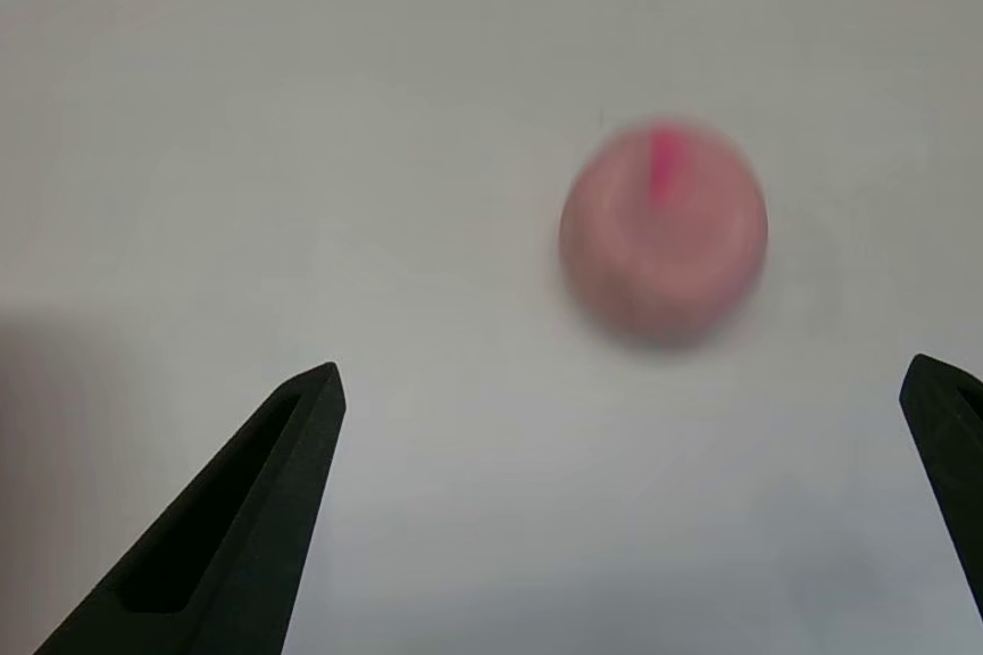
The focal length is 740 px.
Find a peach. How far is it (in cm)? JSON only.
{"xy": [664, 227], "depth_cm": 20.9}
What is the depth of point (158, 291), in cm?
23.6
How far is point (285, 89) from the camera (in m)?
0.253
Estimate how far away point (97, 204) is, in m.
0.239
